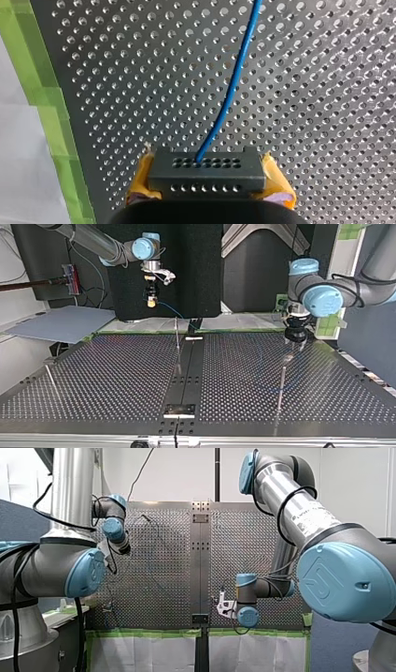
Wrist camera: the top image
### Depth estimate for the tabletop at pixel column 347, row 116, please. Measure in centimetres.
Around 39.5 centimetres.

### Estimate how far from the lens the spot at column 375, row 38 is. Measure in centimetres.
Around 34.7 centimetres.

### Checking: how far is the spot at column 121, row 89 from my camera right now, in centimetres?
Around 40.4 centimetres.

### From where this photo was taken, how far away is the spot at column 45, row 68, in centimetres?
Around 40.0 centimetres.

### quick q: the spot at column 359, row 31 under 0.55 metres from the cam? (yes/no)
Yes.

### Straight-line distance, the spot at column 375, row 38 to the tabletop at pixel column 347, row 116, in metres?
Around 0.097 metres.

